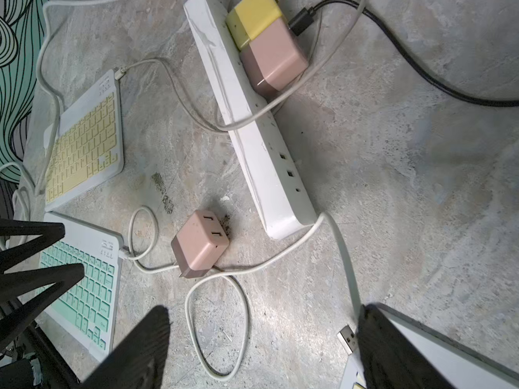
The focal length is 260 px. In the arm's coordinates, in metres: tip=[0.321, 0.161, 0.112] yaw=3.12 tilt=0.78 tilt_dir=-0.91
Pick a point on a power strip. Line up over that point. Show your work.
Power strip: at (269, 171)
Going straight down, the gripper lands at: (341, 261)
Error right in the picture ≈ -0.036 m
Error up in the picture ≈ 0.059 m
Picture right, in the arm's axes = (cos(yaw), sin(yaw)) = (cos(3.12), sin(3.12)) = (-1.000, 0.022)
Picture up, in the arm's axes = (-sin(yaw), cos(yaw)) = (-0.022, -1.000)
Move = error right × picture right + error up × picture up = -0.036 × (-1.000, 0.022) + 0.059 × (-0.022, -1.000) = (0.035, -0.060) m
Target = tip + move = (0.321, 0.161) + (0.035, -0.060) = (0.356, 0.101) m
Length of the move = √(0.035² + (-0.060)²) = 0.069 m
Lined up already (within 0.02 m)? 0.069 ≥ 0.02, so no
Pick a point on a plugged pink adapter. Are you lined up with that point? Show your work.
Plugged pink adapter: at (275, 57)
Going straight down, the gripper lands at: (341, 261)
Error right in the picture ≈ -0.040 m
Error up in the picture ≈ 0.145 m
Picture right, in the arm's axes = (cos(yaw), sin(yaw)) = (cos(3.12), sin(3.12)) = (-1.000, 0.022)
Picture up, in the arm's axes = (-sin(yaw), cos(yaw)) = (-0.022, -1.000)
Move = error right × picture right + error up × picture up = -0.040 × (-1.000, 0.022) + 0.145 × (-0.022, -1.000) = (0.037, -0.146) m
Target = tip + move = (0.321, 0.161) + (0.037, -0.146) = (0.358, 0.015) m
Length of the move = √(0.037² + (-0.146)²) = 0.151 m
Lined up (within 0.02 m)? 0.151 ≥ 0.02, so no
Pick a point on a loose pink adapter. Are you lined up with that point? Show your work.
Loose pink adapter: at (199, 242)
Going straight down, the gripper lands at: (341, 261)
Error right in the picture ≈ -0.117 m
Error up in the picture ≈ 0.006 m
Picture right, in the arm's axes = (cos(yaw), sin(yaw)) = (cos(3.12), sin(3.12)) = (-1.000, 0.022)
Picture up, in the arm's axes = (-sin(yaw), cos(yaw)) = (-0.022, -1.000)
Move = error right × picture right + error up × picture up = -0.117 × (-1.000, 0.022) + 0.006 × (-0.022, -1.000) = (0.117, -0.009) m
Target = tip + move = (0.321, 0.161) + (0.117, -0.009) = (0.438, 0.152) m
Length of the move = √(0.117² + (-0.009)²) = 0.117 m
Lined up (within 0.02 m)? 0.117 ≥ 0.02, so no
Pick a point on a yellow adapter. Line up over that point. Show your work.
Yellow adapter: at (253, 15)
Going straight down, the gripper lands at: (341, 261)
Error right in the picture ≈ -0.061 m
Error up in the picture ≈ 0.186 m
Picture right, in the arm's axes = (cos(yaw), sin(yaw)) = (cos(3.12), sin(3.12)) = (-1.000, 0.022)
Picture up, in the arm's axes = (-sin(yaw), cos(yaw)) = (-0.022, -1.000)
Move = error right × picture right + error up × picture up = -0.061 × (-1.000, 0.022) + 0.186 × (-0.022, -1.000) = (0.057, -0.187) m
Target = tip + move = (0.321, 0.161) + (0.057, -0.187) = (0.378, -0.026) m
Length of the move = √(0.057² + (-0.187)²) = 0.195 m
Lined up already (within 0.02 m)? 0.195 ≥ 0.02, so no
